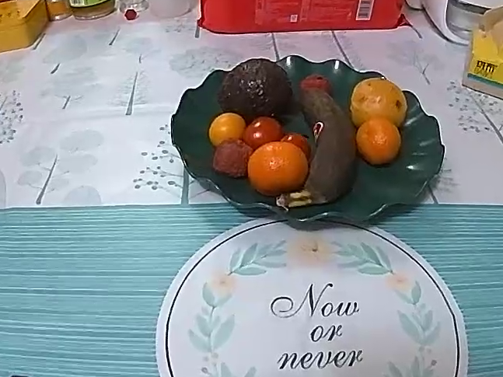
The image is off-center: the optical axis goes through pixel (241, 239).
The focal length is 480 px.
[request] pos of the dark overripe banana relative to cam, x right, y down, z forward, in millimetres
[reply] (67, -74, 365)
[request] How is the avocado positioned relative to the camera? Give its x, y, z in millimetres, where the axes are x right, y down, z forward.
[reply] (11, -134, 391)
